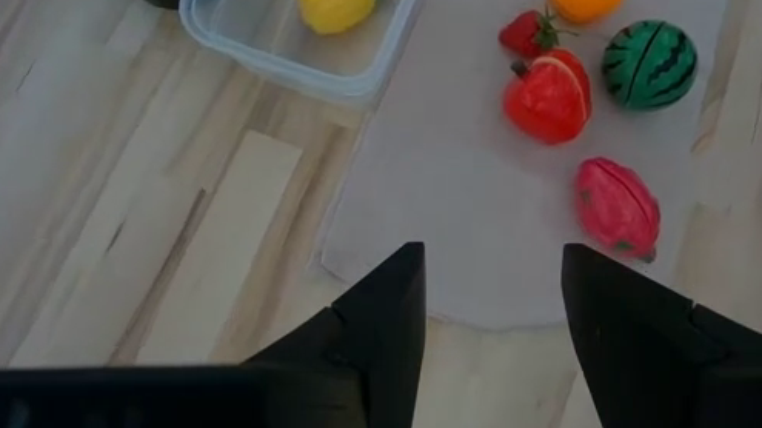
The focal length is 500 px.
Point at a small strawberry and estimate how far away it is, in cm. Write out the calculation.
Pixel: (528, 36)
Edge pixels: (506, 47), (552, 22)
Apparent size = √((552 − 506)² + (47 − 22)²) = 52 px
True size ≈ 3.7 cm
Distance from the camera = focal length × true size / apparent size = 500 × 3.7 / 52 = 35.6 cm
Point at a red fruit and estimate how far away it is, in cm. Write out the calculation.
Pixel: (548, 93)
Edge pixels: (547, 53), (547, 142)
Apparent size = 142 − 53 = 89 px
True size ≈ 6.0 cm
Distance from the camera = focal length × true size / apparent size = 500 × 6.0 / 89 = 33.7 cm
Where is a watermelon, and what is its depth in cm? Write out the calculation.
Pixel: (651, 56)
Edge pixels: (602, 65), (696, 65)
Apparent size = 696 − 602 = 94 px
True size ≈ 6.0 cm
Distance from the camera = focal length × true size / apparent size = 500 × 6.0 / 94 = 31.9 cm
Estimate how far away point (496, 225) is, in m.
0.353
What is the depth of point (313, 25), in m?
0.340
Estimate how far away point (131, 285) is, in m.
0.330
